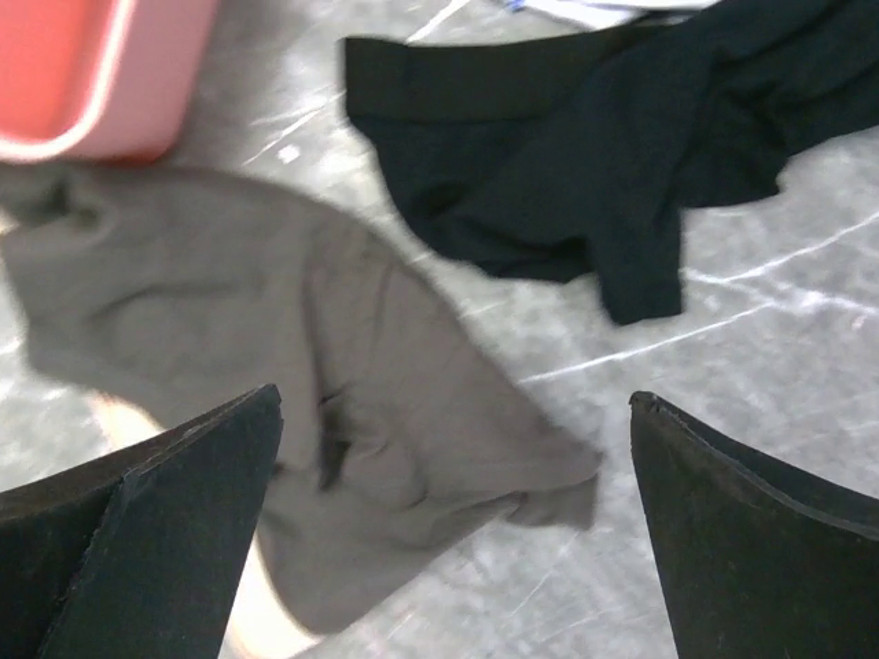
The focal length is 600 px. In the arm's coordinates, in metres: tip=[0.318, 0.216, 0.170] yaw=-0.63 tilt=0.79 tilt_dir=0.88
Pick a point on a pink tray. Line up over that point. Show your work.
Pink tray: at (32, 78)
Where the gripper would land: (445, 336)
Error right in the image ≈ -0.179 m
Error up in the image ≈ 0.116 m
Image right, in the arm's axes = (cos(yaw), sin(yaw)) = (cos(-0.63), sin(-0.63)) = (0.808, -0.589)
Image up, in the arm's axes = (-sin(yaw), cos(yaw)) = (0.589, 0.808)
Move = error right * image right + error up * image up = -0.179 * (0.808, -0.589) + 0.116 * (0.589, 0.808) = (-0.076, 0.199) m
Target = tip + move = (0.318, 0.216) + (-0.076, 0.199) = (0.242, 0.415) m
Distance to move = sqrt((-0.076)^2 + 0.199^2) = 0.213 m
Lined up before the move (within 0.02 m)? 0.213 >= 0.02, so no
